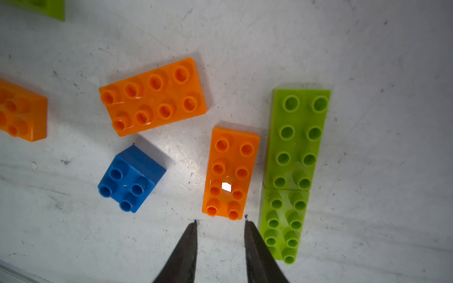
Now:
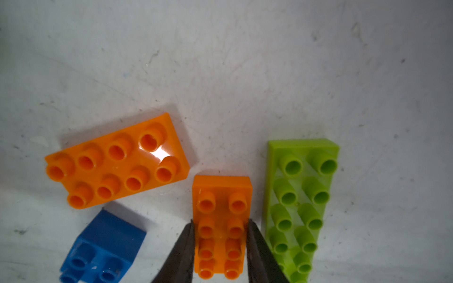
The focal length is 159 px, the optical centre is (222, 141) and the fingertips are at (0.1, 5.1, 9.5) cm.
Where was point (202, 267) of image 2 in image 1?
[209, 204]
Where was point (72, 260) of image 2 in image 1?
[111, 171]
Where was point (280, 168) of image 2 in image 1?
[280, 105]
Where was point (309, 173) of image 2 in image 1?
[305, 111]
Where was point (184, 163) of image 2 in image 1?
[204, 100]
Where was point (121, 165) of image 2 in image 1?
[155, 98]
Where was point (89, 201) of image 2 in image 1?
[129, 127]
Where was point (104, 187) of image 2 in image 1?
[142, 114]
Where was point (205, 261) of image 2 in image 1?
[212, 198]
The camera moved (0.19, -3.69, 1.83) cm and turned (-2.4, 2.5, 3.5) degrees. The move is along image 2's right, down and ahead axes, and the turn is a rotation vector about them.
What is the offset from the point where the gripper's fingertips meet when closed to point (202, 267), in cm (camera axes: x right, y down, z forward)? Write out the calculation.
Same point in image 1: (209, 204)
Lens distortion: small
Without the rotation = (209, 204) rotated by (2.4, -2.5, -3.5) degrees = (206, 198)
Shift in y = 198 - 267 = -69 px
Pixels from centre = 198 - 141 = 57 px
Depth = (focal length * move down - pixels from centre * move ahead) / shift = (159 * (-3.69) - 57 * 1.83) / (-69) = (-586.71 - 104.31) / (-69) = -691.02 / (-69) = 10.0 cm
Right of the camera: about -1.2 cm
Down from the camera: about 7.4 cm
Offset = (right, down, depth) - fingertips = (-1.2, 7.4, 10.0) - (0.1, 5.1, 9.5) = (-1.3, 2.3, 0.5) cm
Would the fingertips close on that exact spot? no
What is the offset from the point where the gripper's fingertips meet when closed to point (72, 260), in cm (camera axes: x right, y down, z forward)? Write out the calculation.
Same point in image 1: (111, 171)
Lens distortion: small
Without the rotation = (111, 171) rotated by (2.4, -2.5, -3.5) degrees = (103, 172)
Shift in y = 172 - 260 = -88 px
Pixels from centre = 172 - 141 = 31 px
Depth = (focal length * move down - pixels from centre * move ahead) / shift = (159 * (-3.69) - 31 * 1.83) / (-88) = (-586.71 - 56.73) / (-88) = -643.44 / (-88) = 7.3 cm
Right of the camera: about -6.9 cm
Down from the camera: about 5.1 cm
Offset = (right, down, depth) - fingertips = (-6.9, 5.1, 7.3) - (0.1, 5.1, 9.5) = (-7.0, 0.0, -2.2) cm
Would the fingertips close on that exact spot? no
